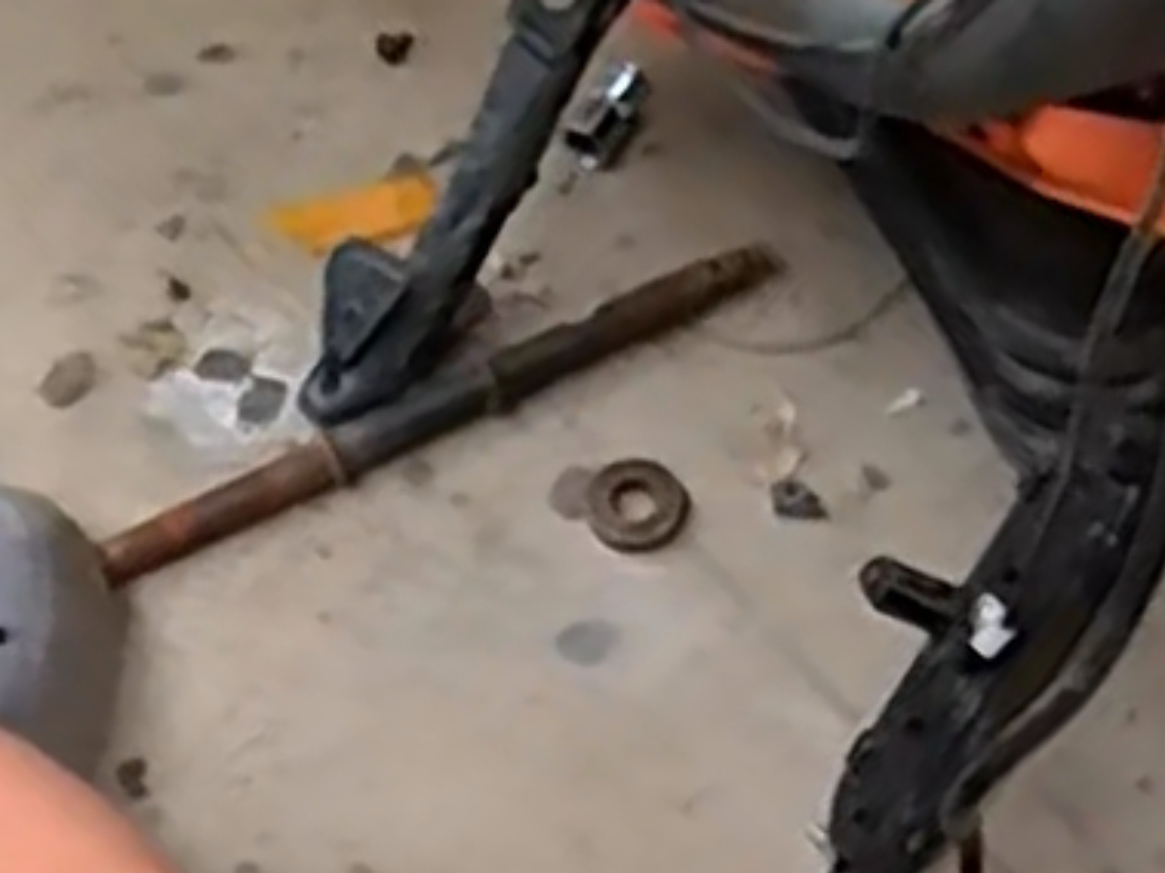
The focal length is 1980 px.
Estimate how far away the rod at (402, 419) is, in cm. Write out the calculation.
Edge pixels: (102, 569), (770, 252)
Actual span: about 26.9 cm
Span in pixels = sqrt((770 - 102)^2 + (569 - 252)^2) = 739 px
Distance from the camera = focal length * actual span / span in pixels = 1980 * 26.9 / 739 = 72.1 cm
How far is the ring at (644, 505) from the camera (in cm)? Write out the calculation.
Edge pixels: (585, 505), (691, 505)
Actual span: about 3.8 cm
Span in pixels = 691 - 585 = 106 px
Distance from the camera = focal length * actual span / span in pixels = 1980 * 3.8 / 106 = 71.0 cm
